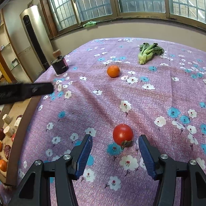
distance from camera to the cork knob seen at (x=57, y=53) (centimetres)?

About 30.3 cm from the camera.

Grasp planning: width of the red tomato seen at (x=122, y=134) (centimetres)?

2.9 cm, roughly.

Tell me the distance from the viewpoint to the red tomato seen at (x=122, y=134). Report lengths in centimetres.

13.5 cm, roughly.

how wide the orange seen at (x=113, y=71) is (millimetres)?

Approximately 34 mm.

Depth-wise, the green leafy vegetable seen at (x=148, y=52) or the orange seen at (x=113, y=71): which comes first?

Closer: the orange

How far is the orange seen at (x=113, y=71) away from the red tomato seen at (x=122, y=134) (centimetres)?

It comes to 17.0 cm.

